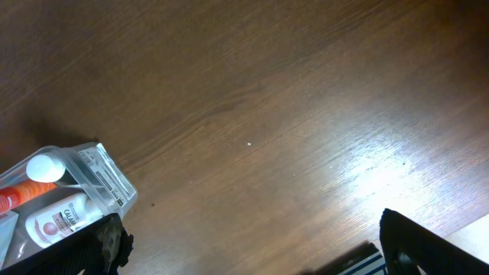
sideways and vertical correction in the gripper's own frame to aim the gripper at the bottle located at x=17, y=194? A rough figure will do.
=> Left by 0.28 m; down by 0.12 m
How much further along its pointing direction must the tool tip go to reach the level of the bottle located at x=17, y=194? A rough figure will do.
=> 0.17 m
